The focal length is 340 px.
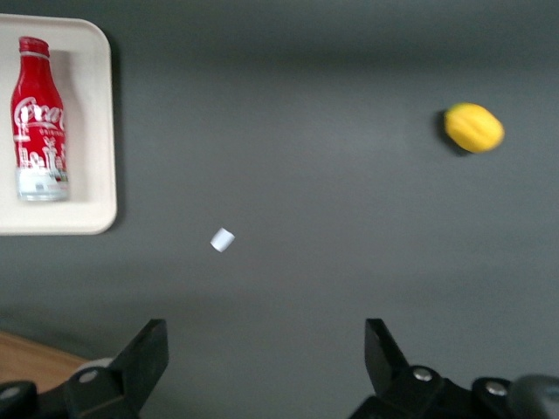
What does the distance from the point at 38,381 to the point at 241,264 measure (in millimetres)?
283

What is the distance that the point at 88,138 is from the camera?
17.12 inches

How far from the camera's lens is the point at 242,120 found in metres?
0.46

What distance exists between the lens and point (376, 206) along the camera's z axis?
0.49 m

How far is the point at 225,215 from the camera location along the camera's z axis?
46.6cm

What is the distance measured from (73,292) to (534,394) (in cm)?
51.0

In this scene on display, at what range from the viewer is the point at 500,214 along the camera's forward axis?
1.690 feet

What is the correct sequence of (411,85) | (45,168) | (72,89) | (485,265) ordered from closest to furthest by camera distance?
(45,168) < (72,89) < (411,85) < (485,265)

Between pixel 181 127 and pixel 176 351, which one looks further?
pixel 176 351

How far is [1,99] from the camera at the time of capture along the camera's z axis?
0.42 metres

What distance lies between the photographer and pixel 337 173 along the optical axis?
478 millimetres

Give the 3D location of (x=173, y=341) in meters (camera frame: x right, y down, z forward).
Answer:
(-0.157, 0.188, 0.477)

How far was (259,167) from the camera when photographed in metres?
0.46

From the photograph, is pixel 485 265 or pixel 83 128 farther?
pixel 485 265

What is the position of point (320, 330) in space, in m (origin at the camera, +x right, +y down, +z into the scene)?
(0.056, 0.180, 0.501)

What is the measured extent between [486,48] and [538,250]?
1.062 feet

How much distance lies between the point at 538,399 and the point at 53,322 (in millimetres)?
538

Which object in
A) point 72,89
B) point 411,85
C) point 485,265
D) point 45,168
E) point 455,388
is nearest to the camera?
point 455,388

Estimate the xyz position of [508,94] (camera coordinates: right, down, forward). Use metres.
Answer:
(0.335, -0.172, 0.495)

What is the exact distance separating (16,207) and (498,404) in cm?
53.7

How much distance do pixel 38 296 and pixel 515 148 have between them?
0.72 meters

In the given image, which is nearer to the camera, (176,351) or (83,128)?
(83,128)

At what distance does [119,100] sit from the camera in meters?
0.43
